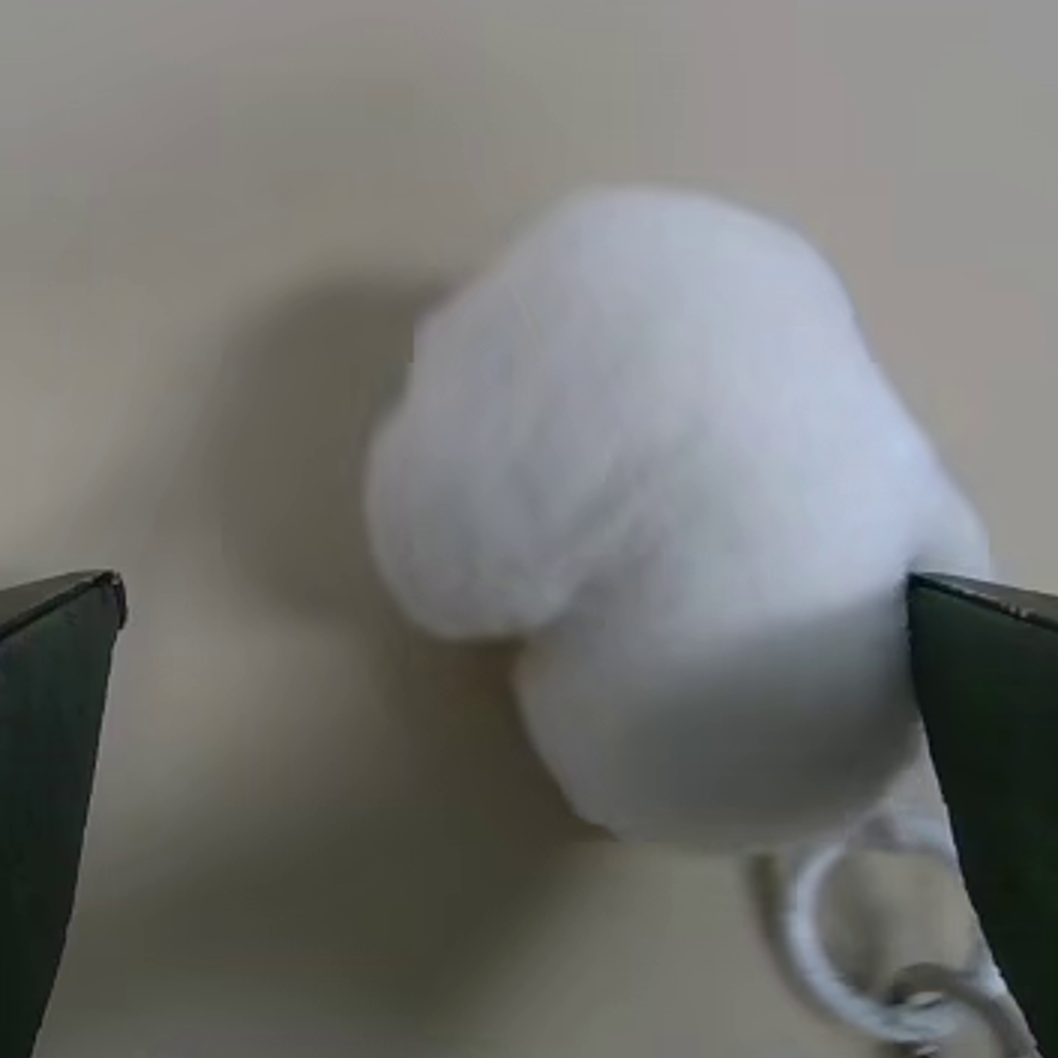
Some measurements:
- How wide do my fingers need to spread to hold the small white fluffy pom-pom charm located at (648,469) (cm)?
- I'd estimate 5.6 centimeters.
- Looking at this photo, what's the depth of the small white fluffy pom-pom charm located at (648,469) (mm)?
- I'd estimate 93 millimeters.
